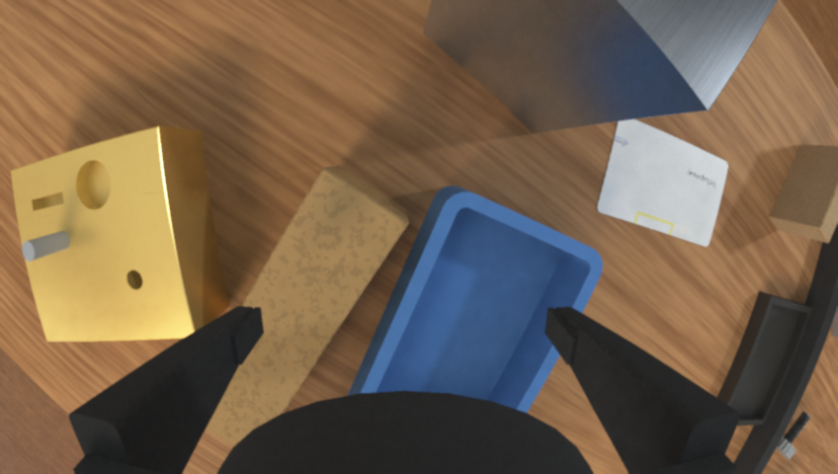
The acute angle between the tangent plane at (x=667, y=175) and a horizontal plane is 0 degrees.
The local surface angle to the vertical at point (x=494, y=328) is 90 degrees.
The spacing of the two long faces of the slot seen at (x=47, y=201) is 0.6 centimetres.
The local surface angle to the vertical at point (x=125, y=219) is 90 degrees.
